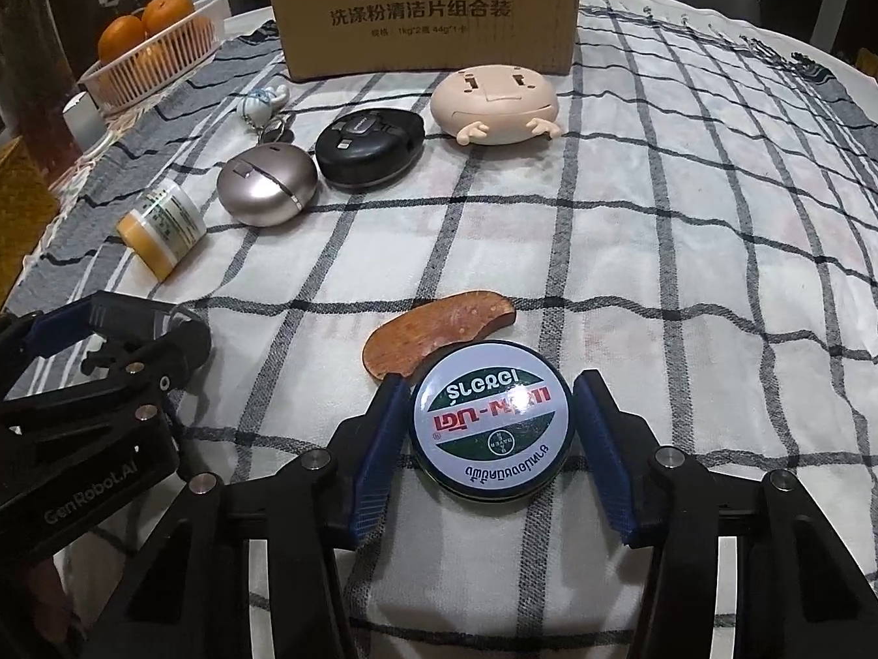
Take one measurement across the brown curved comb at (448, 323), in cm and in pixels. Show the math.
Actual size ~ 5.5 cm
Edges: (364, 367), (502, 295)
Apparent size = sqrt((502 - 364)**2 + (367 - 295)**2) = 156 px
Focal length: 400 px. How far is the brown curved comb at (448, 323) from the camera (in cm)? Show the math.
Distance from the camera = focal length * actual size / apparent size = 400 * 5.5 / 156 = 14.1 cm
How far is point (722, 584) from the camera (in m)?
0.086
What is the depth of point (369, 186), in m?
0.196
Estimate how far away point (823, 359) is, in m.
0.133
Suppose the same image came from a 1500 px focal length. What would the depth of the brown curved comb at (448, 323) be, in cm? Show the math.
Distance from the camera = focal length * actual size / apparent size = 1500 * 5.5 / 156 = 52.9 cm
